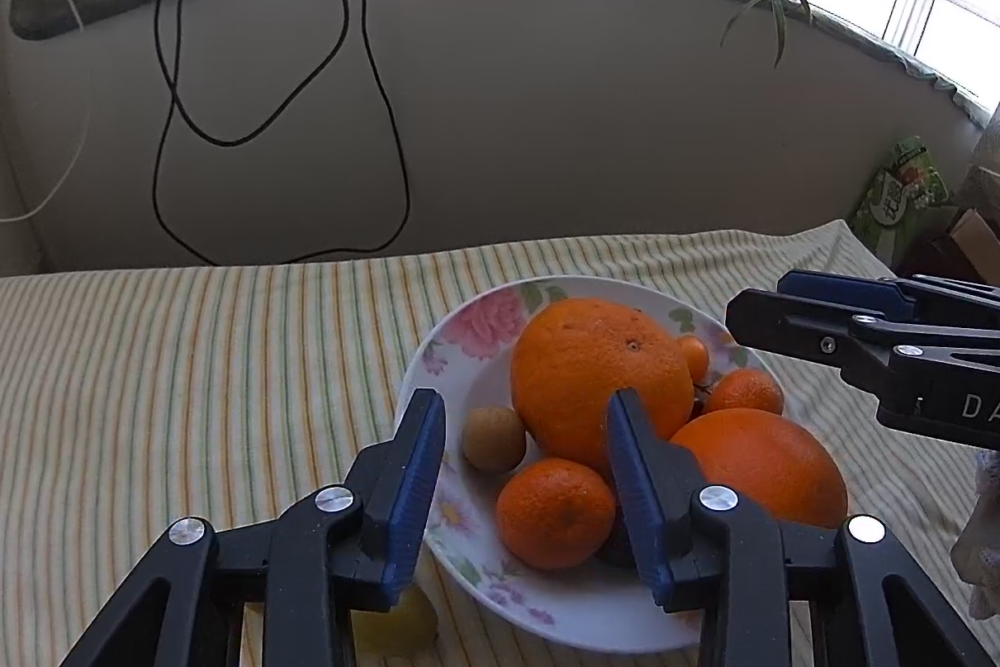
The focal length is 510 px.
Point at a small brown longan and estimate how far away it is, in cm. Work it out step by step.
Pixel: (493, 438)
Endpoints: (461, 440), (526, 440)
Span in the image = 526 - 461 = 65 px
Actual span ≈ 2.4 cm
Depth = focal length · actual span / span in the image = 510 · 2.4 / 65 = 18.8 cm
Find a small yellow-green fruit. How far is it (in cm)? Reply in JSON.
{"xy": [396, 624], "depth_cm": 12.3}
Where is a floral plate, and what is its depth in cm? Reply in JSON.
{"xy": [594, 624], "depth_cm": 13.1}
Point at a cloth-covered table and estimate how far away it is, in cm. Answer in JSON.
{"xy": [124, 384], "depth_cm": 18.0}
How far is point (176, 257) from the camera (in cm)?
42.8
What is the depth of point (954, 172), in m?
0.811
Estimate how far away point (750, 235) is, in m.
0.375
